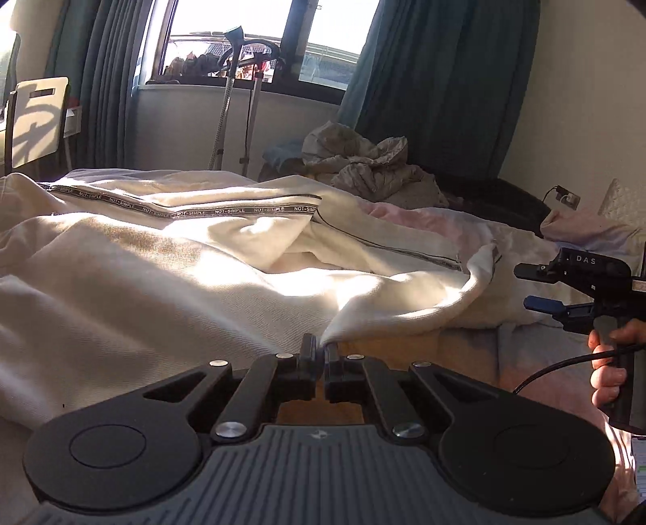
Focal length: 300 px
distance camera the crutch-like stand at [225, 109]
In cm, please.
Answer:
112.8
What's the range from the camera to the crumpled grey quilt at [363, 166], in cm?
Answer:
124.1
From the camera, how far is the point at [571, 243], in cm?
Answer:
86.8
